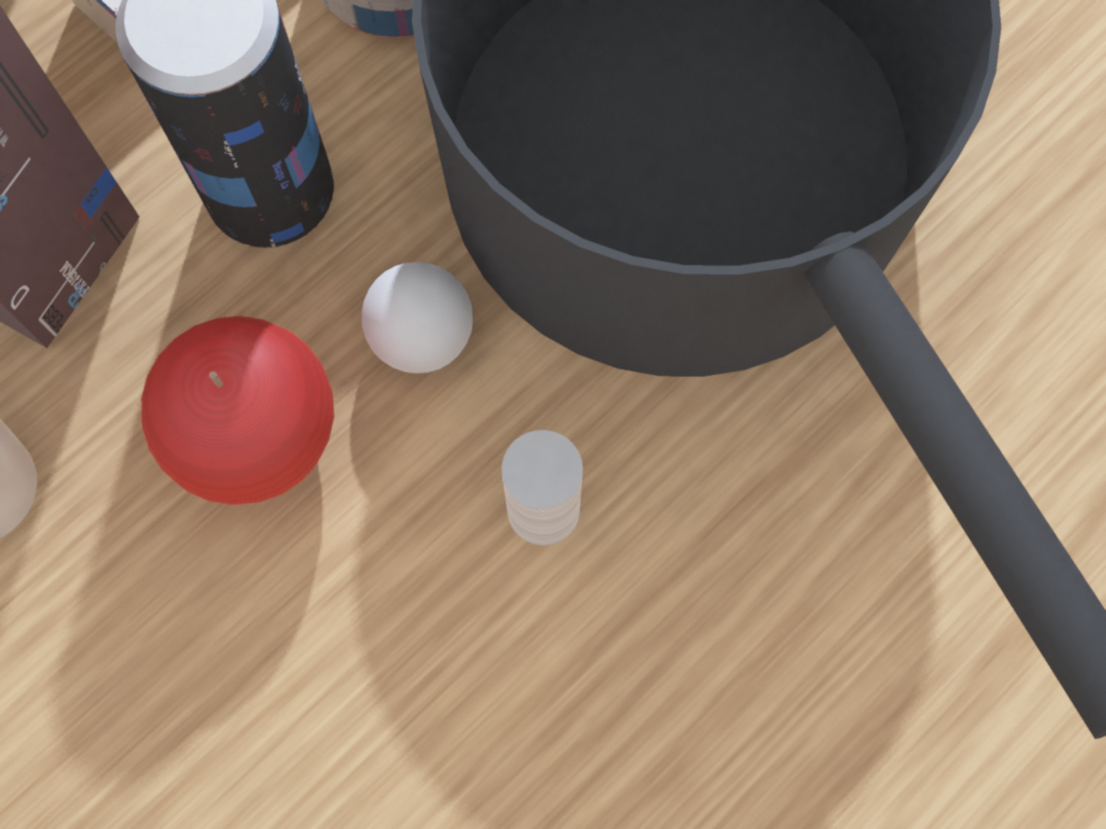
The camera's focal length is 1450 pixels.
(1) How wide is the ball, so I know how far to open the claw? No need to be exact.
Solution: 4 centimetres.
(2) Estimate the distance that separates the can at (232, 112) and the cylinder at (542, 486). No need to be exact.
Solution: 16 centimetres.
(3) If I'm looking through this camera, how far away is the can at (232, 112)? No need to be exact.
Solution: 48 centimetres.
